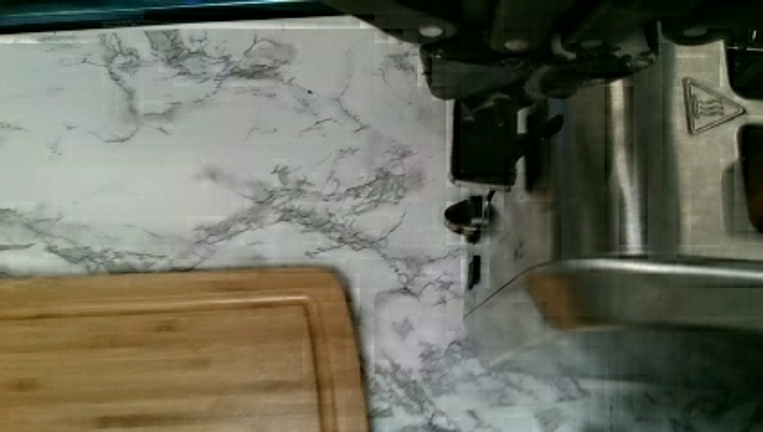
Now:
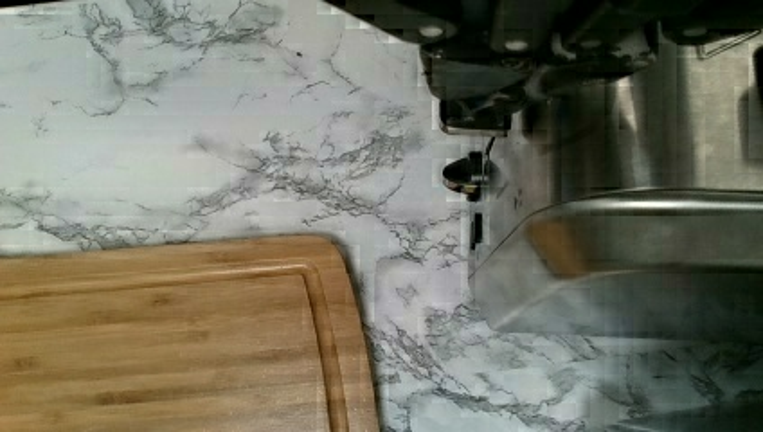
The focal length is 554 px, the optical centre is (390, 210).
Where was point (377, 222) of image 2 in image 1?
[377, 256]
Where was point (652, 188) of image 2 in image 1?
[644, 252]
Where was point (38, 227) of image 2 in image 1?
[47, 249]
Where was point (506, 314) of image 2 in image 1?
[499, 355]
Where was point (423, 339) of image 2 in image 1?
[417, 374]
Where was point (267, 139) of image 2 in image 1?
[275, 172]
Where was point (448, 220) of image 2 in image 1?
[446, 258]
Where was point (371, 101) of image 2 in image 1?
[377, 140]
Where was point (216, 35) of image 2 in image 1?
[231, 69]
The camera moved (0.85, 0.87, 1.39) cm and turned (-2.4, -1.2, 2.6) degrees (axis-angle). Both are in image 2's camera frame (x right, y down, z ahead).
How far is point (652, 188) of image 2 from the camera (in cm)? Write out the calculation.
In image 1: (644, 252)
Lens distortion: small
With the camera's turn undone = (644, 252) rotated by (2.4, 1.2, -2.6) degrees = (659, 217)
Shift in y = 217 - 188 = 29 px
Pixels from centre = 217 - 210 = 7 px
Depth = (focal length * move down - pixels from centre * move ahead) / shift = (554 * 0.87 - 7 * 1.39) / 29 = (481.98 - 9.73) / 29 = 472.25 / 29 = 16.3 cm
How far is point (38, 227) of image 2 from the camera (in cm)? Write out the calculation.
In image 1: (47, 249)
Lens distortion: small
With the camera's turn undone = (47, 249) rotated by (2.4, 1.2, -2.6) degrees = (65, 240)
Shift in x = 65 - 38 = 27 px
Pixels from centre = 65 - 390 = -325 px
Depth = (focal length * move right - pixels from centre * move ahead) / shift = (554 * 0.85 - (-325) * 1.39) / 27 = (470.9 - (-451.75)) / 27 = 922.65 / 27 = 34.2 cm
